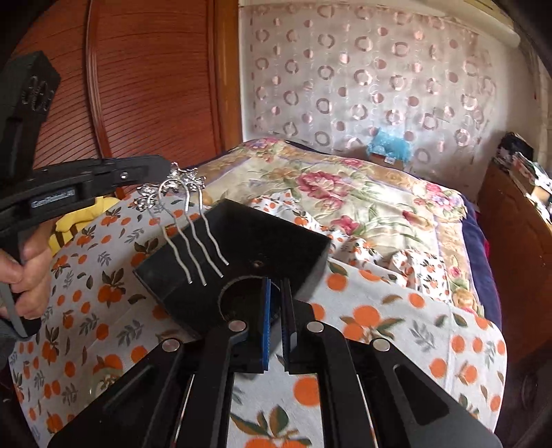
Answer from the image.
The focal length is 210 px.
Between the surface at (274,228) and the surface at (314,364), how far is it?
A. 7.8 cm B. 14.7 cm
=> B
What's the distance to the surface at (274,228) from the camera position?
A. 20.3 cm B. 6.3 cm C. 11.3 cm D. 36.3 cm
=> A
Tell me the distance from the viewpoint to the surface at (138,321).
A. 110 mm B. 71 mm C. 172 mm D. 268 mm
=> C
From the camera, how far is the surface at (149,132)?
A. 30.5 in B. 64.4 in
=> A
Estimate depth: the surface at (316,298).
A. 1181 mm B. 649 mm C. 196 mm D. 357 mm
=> C
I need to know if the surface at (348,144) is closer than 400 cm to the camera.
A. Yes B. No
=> A
